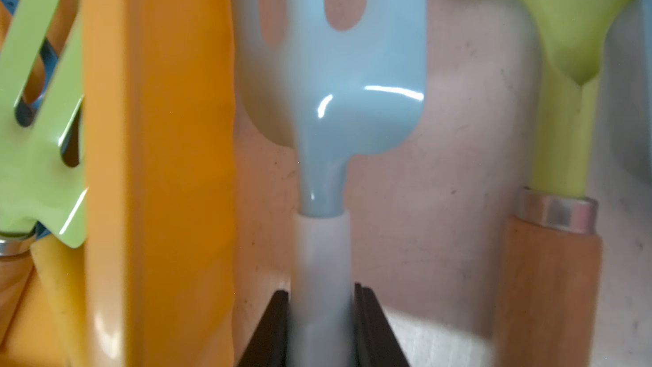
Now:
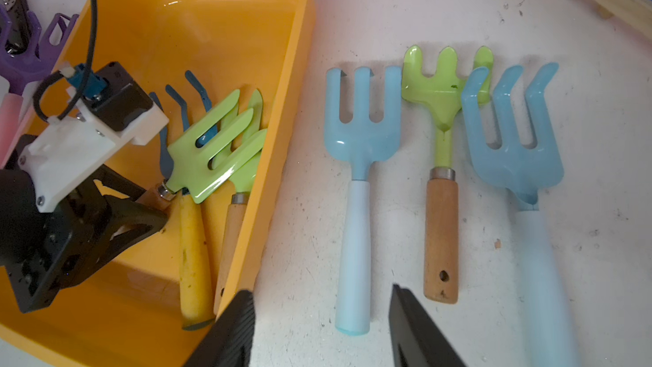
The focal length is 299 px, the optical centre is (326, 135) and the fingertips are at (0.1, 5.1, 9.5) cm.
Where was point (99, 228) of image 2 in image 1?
out of view
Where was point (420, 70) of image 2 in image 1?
out of view
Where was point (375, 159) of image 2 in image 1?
[355, 149]
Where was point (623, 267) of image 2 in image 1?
out of view
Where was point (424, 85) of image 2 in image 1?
out of view
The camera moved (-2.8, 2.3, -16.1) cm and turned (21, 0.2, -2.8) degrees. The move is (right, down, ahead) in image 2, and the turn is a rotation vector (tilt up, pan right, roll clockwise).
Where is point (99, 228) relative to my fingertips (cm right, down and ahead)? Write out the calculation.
Same point in image 1: out of view, so can't triangulate
Estimated depth ≈ 22.1 cm
Right of the camera ≈ -16.7 cm
Down from the camera ≈ 6.4 cm
Offset = (right, down, depth) - fingertips = (-16.7, 6.4, 22.1) - (0.1, 5.1, 9.5) = (-16.8, 1.3, 12.6) cm
Would closing now pinch that exact spot? no
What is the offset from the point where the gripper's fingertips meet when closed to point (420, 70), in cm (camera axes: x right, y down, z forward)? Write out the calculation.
Same point in image 1: out of view, so can't triangulate
Estimated depth ≈ 26.3 cm
Right of the camera ≈ 8.4 cm
Down from the camera ≈ -5.3 cm
Offset = (right, down, depth) - fingertips = (8.4, -5.3, 26.3) - (0.1, 5.1, 9.5) = (8.3, -10.4, 16.8) cm
Would closing now pinch that exact spot? no
